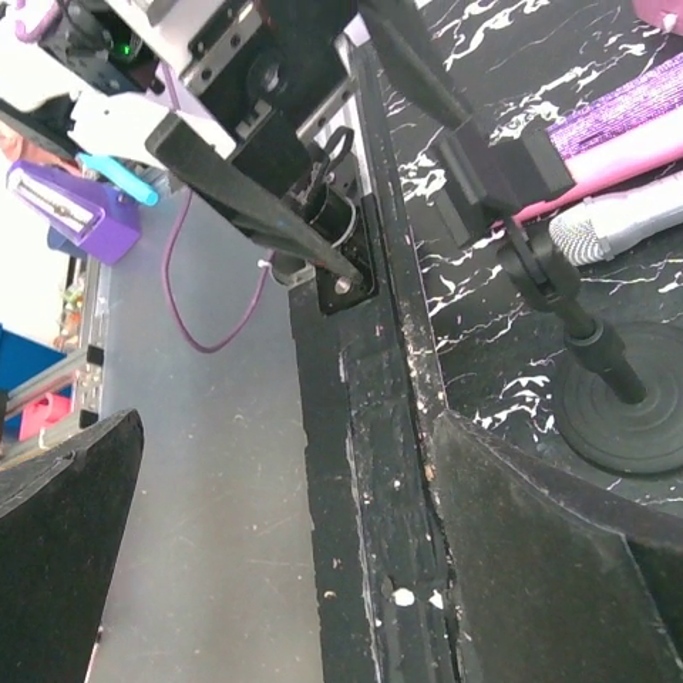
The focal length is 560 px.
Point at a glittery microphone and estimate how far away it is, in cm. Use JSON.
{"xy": [680, 78], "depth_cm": 39.6}
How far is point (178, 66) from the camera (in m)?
0.254
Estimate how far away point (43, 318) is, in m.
2.586
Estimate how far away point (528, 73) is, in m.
0.528
